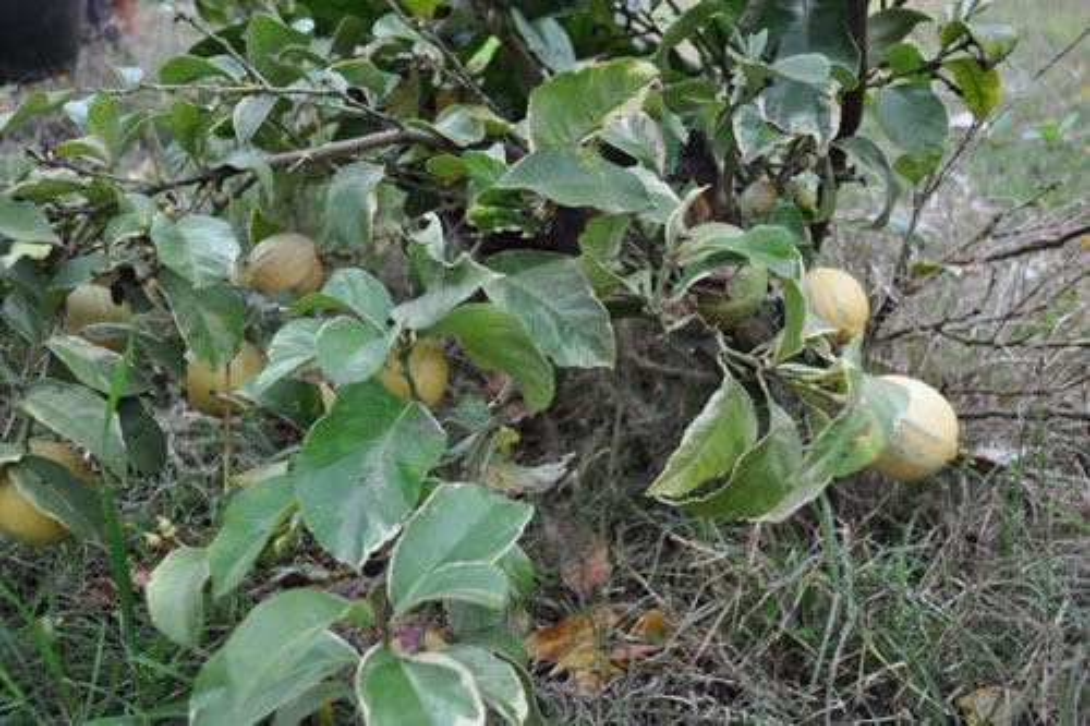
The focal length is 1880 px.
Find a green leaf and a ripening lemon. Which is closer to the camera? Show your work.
Green leaf: at (365, 469), depth ≈ 92.4 cm
Ripening lemon: at (918, 434), depth ≈ 114.1 cm
Compare the depths: 92.4 < 114.1
Closer: green leaf
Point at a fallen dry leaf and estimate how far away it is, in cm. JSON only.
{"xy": [598, 644], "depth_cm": 121.1}
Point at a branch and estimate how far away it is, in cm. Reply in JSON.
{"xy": [288, 160], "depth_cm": 117.2}
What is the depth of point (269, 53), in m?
1.214
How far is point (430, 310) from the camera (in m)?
0.953
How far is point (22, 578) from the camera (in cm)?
129.1
